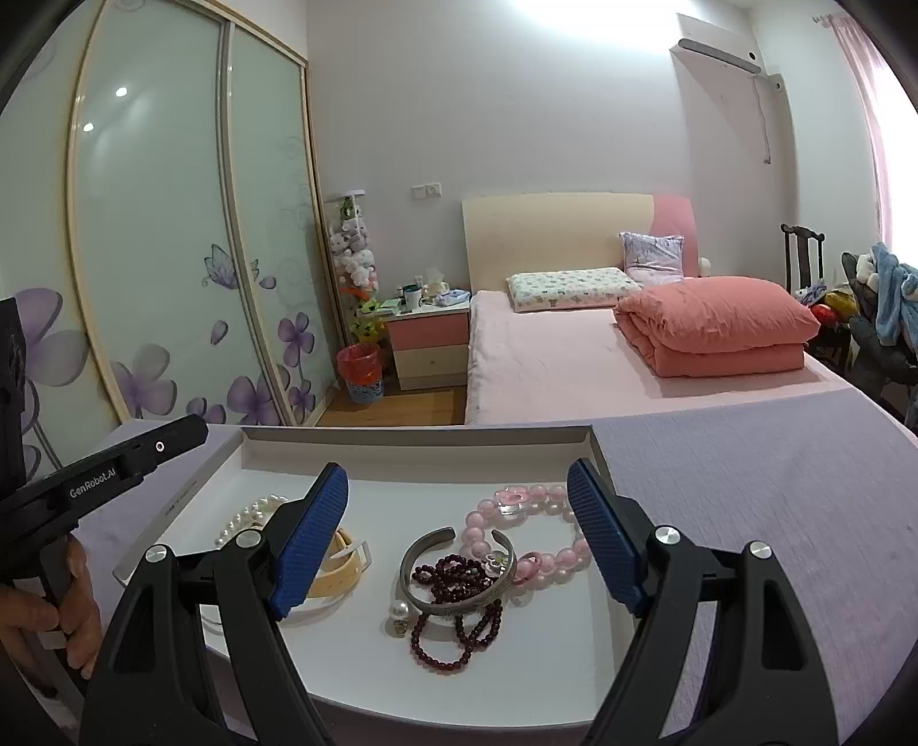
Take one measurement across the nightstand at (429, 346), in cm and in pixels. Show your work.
Physical size ~ 46.1 cm
Endpoints: (426, 305), (433, 386)
Size in the image = sqrt((433 - 426)**2 + (386 - 305)**2) = 81 px
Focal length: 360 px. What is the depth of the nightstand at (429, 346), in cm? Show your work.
Depth = focal length * physical size / size in the image = 360 * 46.1 / 81 = 204.9 cm
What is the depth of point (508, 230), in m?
1.907
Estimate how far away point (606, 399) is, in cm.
90.8
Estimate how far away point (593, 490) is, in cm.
9.2
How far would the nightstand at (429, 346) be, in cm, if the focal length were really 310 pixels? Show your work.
Depth = focal length * physical size / size in the image = 310 * 46.1 / 81 = 176.4 cm
